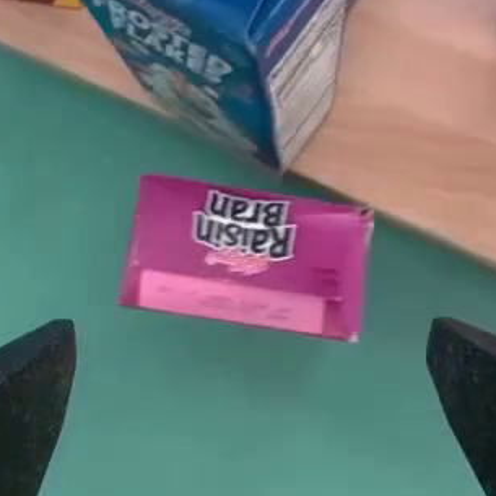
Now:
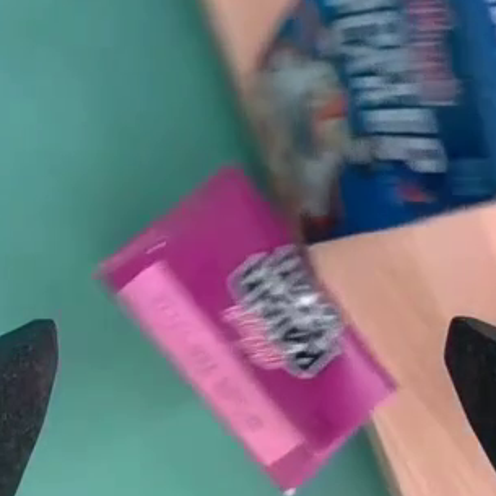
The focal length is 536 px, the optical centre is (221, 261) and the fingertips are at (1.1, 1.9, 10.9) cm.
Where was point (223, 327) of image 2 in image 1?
[212, 270]
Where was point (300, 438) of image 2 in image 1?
[319, 298]
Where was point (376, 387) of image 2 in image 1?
[344, 221]
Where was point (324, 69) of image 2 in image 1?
[158, 63]
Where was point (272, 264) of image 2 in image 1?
[208, 211]
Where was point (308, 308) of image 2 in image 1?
[253, 216]
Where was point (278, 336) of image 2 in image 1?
[250, 247]
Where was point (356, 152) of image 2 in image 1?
[210, 93]
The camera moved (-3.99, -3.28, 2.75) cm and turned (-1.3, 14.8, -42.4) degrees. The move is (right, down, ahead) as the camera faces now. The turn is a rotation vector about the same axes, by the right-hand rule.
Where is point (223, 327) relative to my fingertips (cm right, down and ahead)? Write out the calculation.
Same point in image 1: (212, 270)
Lens distortion: small
Corrected for the turn = (212, 270) rotated by (1.3, -14.8, 42.4) degrees = (83, 200)
Disparity in x = 83 - 223 = -140 px
Pixels from centre = 83 - 221 = -138 px
Depth = (focal length × move right - pixels from centre × move ahead) / disparity = (536 × (-3.99) - (-138) × 2.75) / (-140) = (-2138.64 - (-379.5)) / (-140) = -1759.14 / (-140) = 12.6 cm
Right of the camera = (x - centre x) × depth / focal length = (223 - 221) × 12.6 / 536 = 0.0 cm
Down from the camera = (y - centre y) × depth / focal length = (327 - 261) × 12.6 / 536 = 1.6 cm
From the fingertips = (right, down, depth) - fingertips = (0.0, 1.6, 12.6) - (1.1, 1.9, 10.9) = (-1.1, -0.3, 1.7) cm
Between the fingers? no
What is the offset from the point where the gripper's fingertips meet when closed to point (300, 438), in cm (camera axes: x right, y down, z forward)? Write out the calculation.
Same point in image 1: (319, 298)
Lens distortion: small
Corrected for the turn = (319, 298) rotated by (1.3, -14.8, 42.4) degrees = (146, 294)
Disparity in x = 146 - 300 = -154 px
Pixels from centre = 146 - 221 = -75 px
Depth = (focal length × move right - pixels from centre × move ahead) / disparity = (536 × (-3.99) - (-75) × 2.75) / (-154) = (-2138.64 - (-206.25)) / (-154) = -1932.39 / (-154) = 12.5 cm
Right of the camera = (x - centre x) × depth / focal length = (300 - 221) × 12.5 / 536 = 1.8 cm
Down from the camera = (y - centre y) × depth / focal length = (438 - 261) × 12.5 / 536 = 4.1 cm
From the fingertips = (right, down, depth) - fingertips = (1.8, 4.1, 12.5) - (1.1, 1.9, 10.9) = (0.7, 2.2, 1.6) cm
Between the fingers? no
